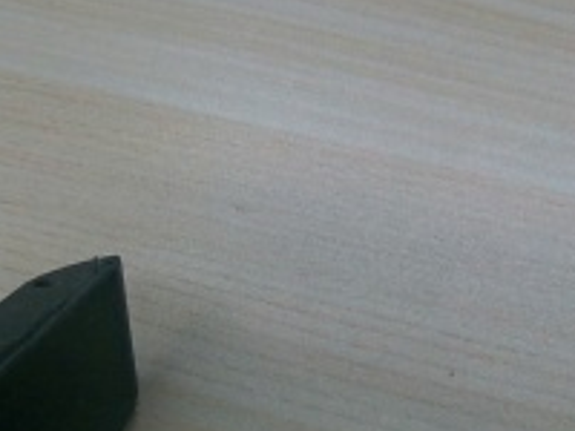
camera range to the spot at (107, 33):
138mm
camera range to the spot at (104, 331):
77mm
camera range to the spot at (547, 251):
101mm
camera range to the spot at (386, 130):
117mm
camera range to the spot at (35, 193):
120mm
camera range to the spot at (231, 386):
98mm
